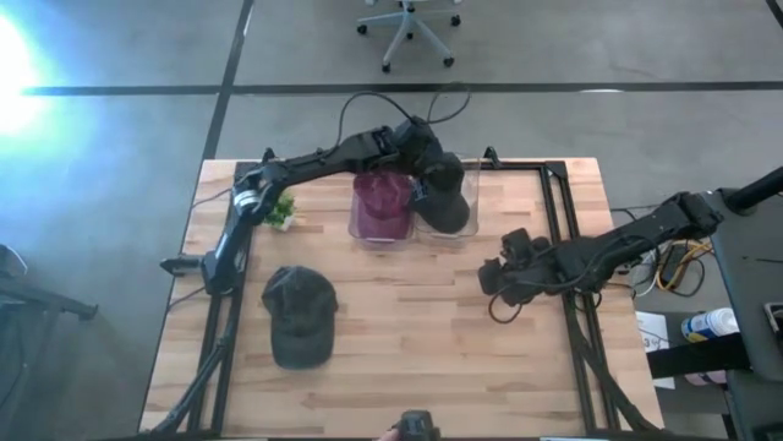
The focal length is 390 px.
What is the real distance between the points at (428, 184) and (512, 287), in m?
0.295
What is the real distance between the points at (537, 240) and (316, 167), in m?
0.507
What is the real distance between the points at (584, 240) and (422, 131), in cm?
36.1
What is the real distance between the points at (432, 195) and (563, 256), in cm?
30.8
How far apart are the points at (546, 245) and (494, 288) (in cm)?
15.7
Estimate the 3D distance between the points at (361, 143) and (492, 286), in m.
0.399
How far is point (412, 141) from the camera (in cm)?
77.7
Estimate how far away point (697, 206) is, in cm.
70.1
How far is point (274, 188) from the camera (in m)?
0.718
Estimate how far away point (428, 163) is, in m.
0.851
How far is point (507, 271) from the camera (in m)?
0.838
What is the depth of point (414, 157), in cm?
86.1
